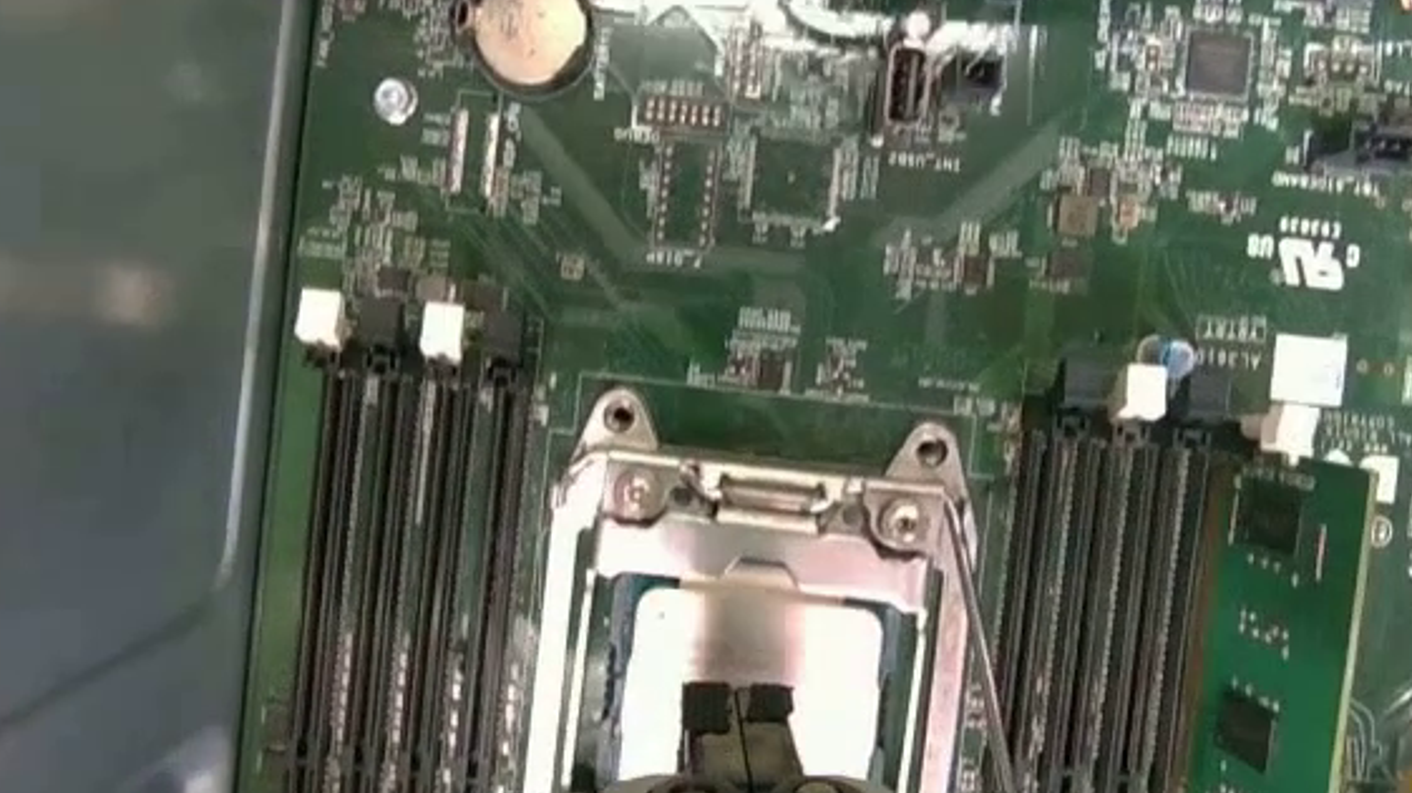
On which side should I place a label so it sits over the chip at column 1219, row 56, left or right?
Answer: right
In normalised coordinates running from -1 at the right edge to +1 at the left edge, is the chip at column 1219, row 56's horizontal coordinate negative or positive?
Answer: negative
